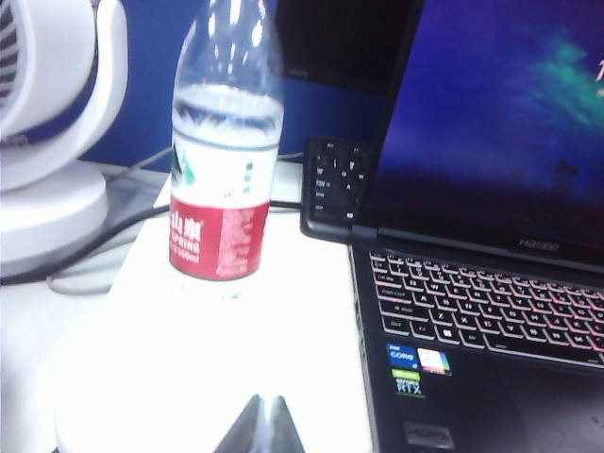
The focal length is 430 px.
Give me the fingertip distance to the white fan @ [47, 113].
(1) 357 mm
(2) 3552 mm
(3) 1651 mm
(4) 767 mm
1
